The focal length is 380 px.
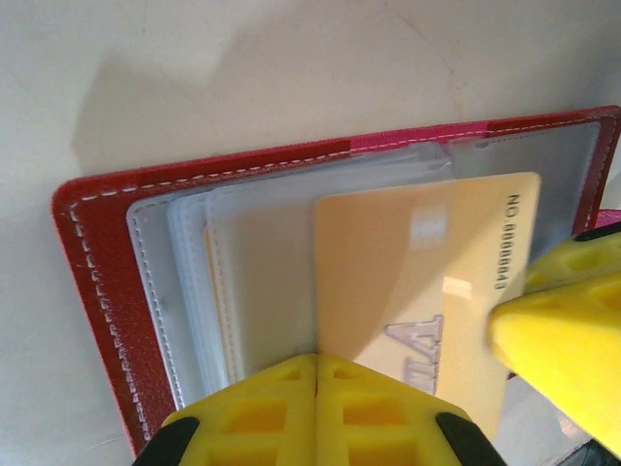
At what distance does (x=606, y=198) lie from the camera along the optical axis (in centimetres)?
15.2

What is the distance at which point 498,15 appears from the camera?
9.4 cm

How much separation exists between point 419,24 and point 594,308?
0.242ft

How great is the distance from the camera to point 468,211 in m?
0.089

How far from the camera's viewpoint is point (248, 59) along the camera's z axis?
7.1 centimetres

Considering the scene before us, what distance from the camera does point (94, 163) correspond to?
6.6cm

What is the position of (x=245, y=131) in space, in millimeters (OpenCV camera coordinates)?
(-13, -20, 76)

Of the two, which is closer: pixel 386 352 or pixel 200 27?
pixel 200 27

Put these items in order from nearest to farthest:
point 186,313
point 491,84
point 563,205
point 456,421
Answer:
point 456,421 → point 186,313 → point 491,84 → point 563,205

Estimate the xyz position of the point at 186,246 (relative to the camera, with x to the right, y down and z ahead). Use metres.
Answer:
(-0.024, 0.003, 0.075)

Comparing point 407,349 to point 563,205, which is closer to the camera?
point 407,349

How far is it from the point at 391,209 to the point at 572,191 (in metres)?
0.091

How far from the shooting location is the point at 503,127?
0.107 metres

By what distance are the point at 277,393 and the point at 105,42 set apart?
0.067 metres

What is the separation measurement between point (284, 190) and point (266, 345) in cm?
3.6

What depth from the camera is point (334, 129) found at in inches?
3.33

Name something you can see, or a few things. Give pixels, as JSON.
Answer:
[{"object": "clear pockets", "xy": [261, 261]}]

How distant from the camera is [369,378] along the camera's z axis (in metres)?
0.077
